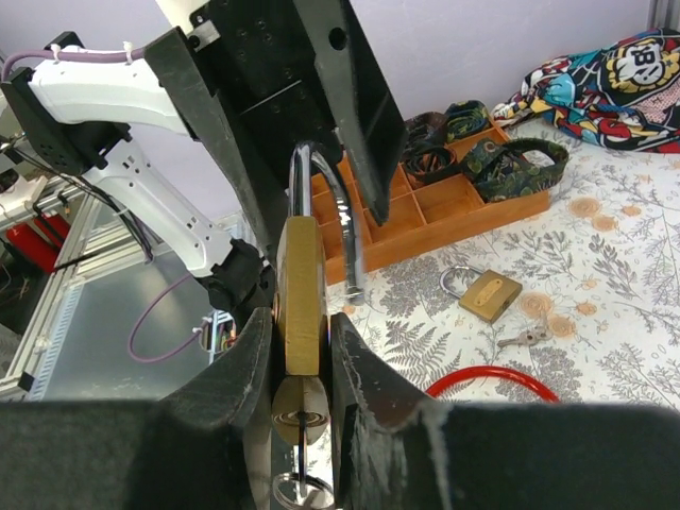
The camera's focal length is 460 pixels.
### Quick one: how much further out is the point at x=97, y=32 than the point at x=679, y=400?
(a) 13.1 centimeters
(b) 35.2 centimeters
(c) 21.4 centimeters
c

### Quick one: how much further out is the point at x=40, y=40 than the key at pixel x=304, y=423?
(a) 56.4 centimeters
(b) 103.5 centimeters
a

### Quick one: how much further out is the point at x=523, y=180 than the padlock at pixel x=301, y=278?
(a) 90.2 centimeters
(b) 29.4 centimeters
(c) 16.8 centimeters
(d) 51.5 centimeters
d

### Quick one: how much further out is the point at x=250, y=285 than the point at x=313, y=84?
(a) 62.3 centimeters
(b) 42.2 centimeters
b

### Is distance camera to the point at x=147, y=361 smaller than 200 centimeters?
(a) Yes
(b) No
a

